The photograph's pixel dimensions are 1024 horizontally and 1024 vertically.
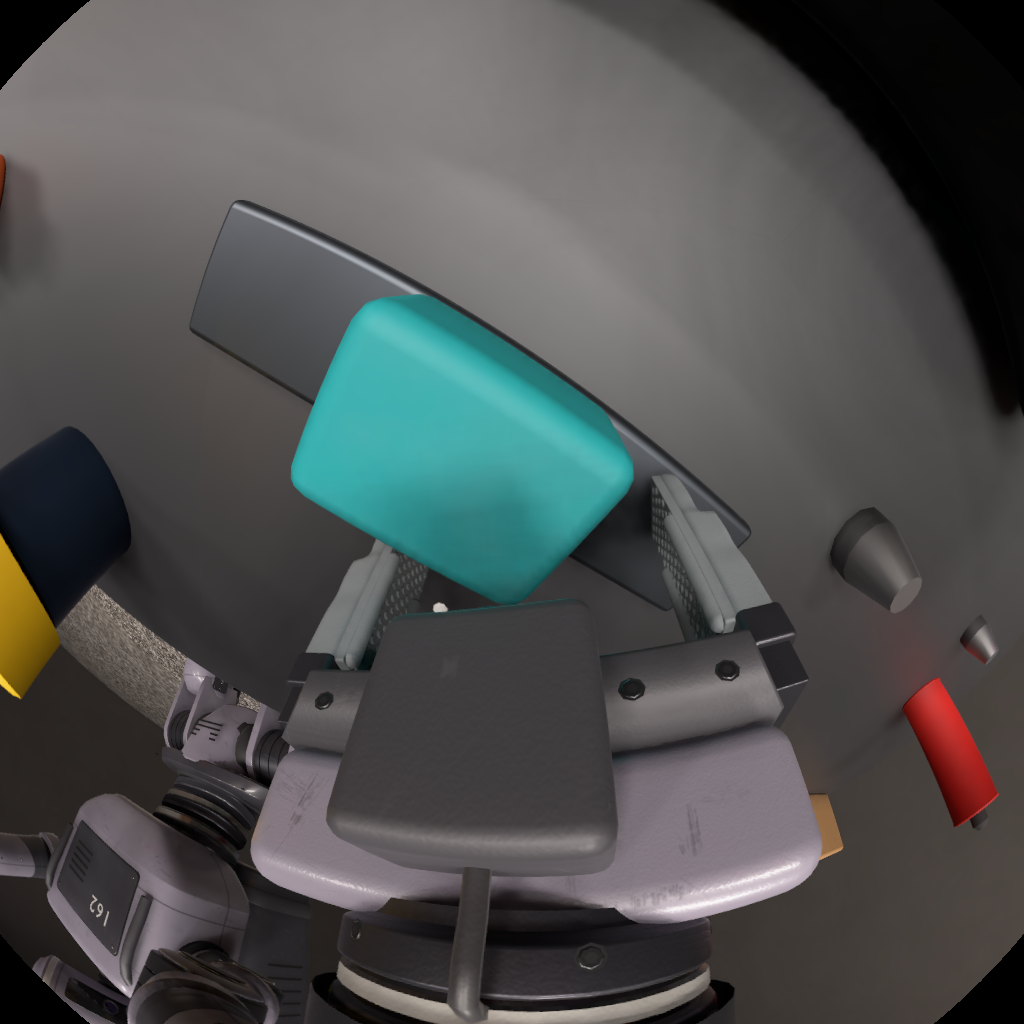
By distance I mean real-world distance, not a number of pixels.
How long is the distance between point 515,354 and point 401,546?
62 millimetres

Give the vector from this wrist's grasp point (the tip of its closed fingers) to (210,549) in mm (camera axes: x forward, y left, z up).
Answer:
(35, 190, -18)

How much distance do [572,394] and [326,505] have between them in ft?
0.25

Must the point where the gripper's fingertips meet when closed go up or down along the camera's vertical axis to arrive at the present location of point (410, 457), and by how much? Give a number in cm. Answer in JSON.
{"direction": "up", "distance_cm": 1.8}

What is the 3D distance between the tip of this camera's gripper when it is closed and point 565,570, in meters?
0.04

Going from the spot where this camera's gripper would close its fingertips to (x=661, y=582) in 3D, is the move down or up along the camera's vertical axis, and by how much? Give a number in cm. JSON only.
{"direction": "down", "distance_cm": 2.7}

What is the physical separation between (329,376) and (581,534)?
0.07m

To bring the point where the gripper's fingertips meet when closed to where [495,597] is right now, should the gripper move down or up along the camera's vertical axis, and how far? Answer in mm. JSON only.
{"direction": "down", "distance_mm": 20}

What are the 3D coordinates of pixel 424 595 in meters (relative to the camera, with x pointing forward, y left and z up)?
(0.199, 0.045, -0.043)

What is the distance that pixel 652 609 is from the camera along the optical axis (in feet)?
0.65

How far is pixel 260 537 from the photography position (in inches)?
7.30

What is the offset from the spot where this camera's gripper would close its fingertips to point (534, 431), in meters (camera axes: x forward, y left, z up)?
(-0.071, 0.003, 0.022)

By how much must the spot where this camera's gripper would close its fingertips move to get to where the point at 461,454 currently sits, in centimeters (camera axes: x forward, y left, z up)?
(-6.8, 2.0, 1.8)

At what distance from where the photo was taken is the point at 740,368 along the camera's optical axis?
5.17 inches

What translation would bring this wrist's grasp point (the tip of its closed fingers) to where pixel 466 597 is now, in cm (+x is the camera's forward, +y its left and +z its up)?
(4.0, 3.1, -3.8)

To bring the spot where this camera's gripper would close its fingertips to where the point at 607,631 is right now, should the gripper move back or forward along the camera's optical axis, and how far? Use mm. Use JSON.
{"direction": "forward", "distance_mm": 50}

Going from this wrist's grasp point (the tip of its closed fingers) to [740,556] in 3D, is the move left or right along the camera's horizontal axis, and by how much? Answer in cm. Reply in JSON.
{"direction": "right", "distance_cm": 5.4}

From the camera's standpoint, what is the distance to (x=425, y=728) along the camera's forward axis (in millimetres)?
40

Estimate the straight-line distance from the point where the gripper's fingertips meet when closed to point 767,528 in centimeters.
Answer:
11.8

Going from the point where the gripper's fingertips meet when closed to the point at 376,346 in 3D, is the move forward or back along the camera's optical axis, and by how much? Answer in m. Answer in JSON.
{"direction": "back", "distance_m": 0.081}
